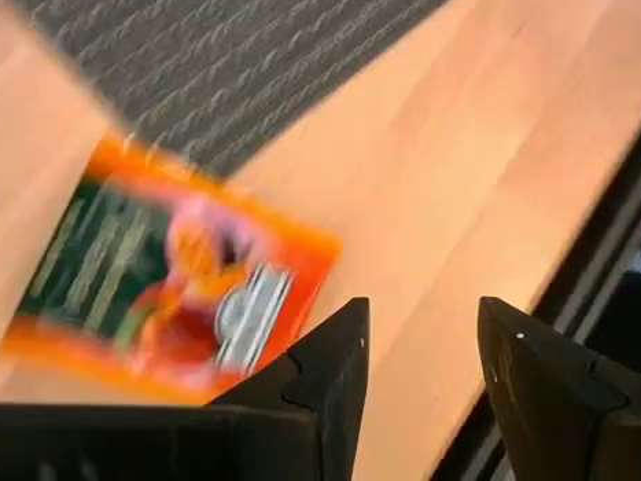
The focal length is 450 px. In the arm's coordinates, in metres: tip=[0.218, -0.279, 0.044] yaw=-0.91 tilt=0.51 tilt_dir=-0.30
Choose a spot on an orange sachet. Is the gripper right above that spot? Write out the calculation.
Orange sachet: at (168, 296)
Spot straight below the gripper: (337, 285)
Error right in the picture ≈ -0.054 m
Error up in the picture ≈ 0.000 m
Picture right, in the arm's axes = (cos(yaw), sin(yaw)) = (cos(-0.91), sin(-0.91)) = (0.614, -0.790)
Picture up, in the arm's axes = (-sin(yaw), cos(yaw)) = (0.790, 0.614)
Move = error right × picture right + error up × picture up = -0.054 × (0.614, -0.790) + 0.000 × (0.790, 0.614) = (-0.033, 0.043) m
Target = tip + move = (0.218, -0.279) + (-0.033, 0.043) = (0.185, -0.236) m
Distance to move = √((-0.033)² + 0.043²) = 0.054 m
Lined up (within 0.02 m)? 0.054 ≥ 0.02, so no
